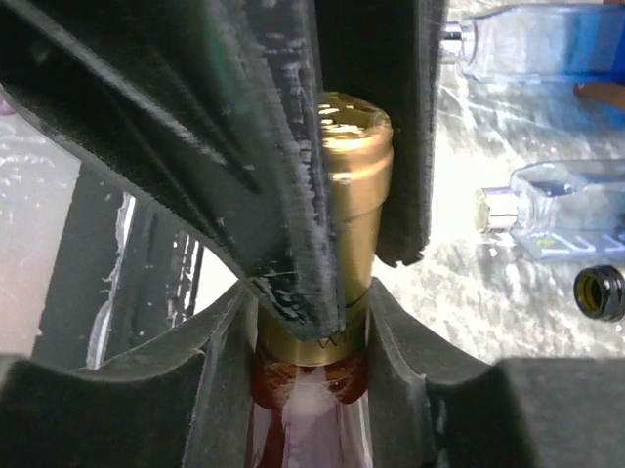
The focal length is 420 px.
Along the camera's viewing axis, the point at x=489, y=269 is 37 centimetres out.
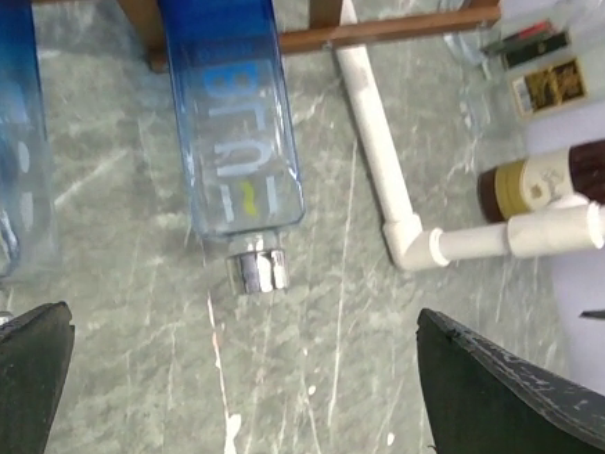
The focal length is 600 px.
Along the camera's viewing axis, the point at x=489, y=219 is 71 centimetres out.
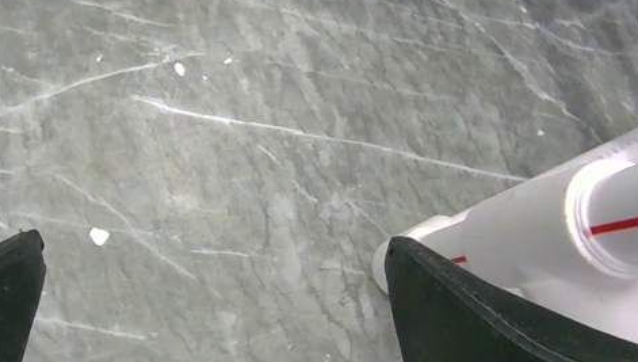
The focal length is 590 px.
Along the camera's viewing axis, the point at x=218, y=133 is 33 centimetres out.
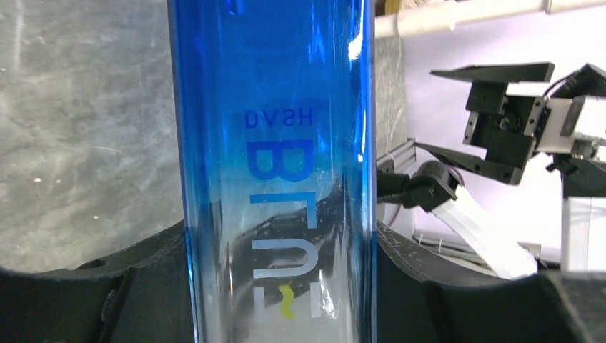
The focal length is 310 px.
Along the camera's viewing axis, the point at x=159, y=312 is 8 centimetres out.
